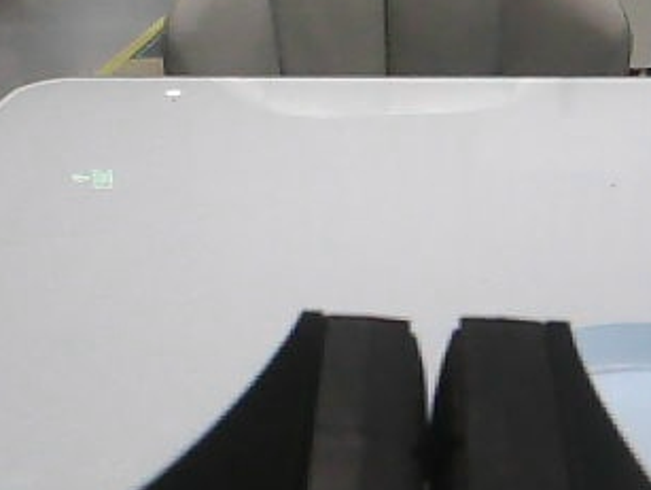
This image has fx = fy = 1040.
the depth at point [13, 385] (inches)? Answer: About 19.3 in from the camera.
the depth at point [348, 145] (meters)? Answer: I'd estimate 0.756 m.
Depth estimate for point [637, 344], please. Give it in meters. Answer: Its depth is about 0.473 m.
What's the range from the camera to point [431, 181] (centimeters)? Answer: 68.6 cm, roughly.
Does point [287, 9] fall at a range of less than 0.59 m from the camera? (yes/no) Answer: no
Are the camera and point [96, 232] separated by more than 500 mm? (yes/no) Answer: yes
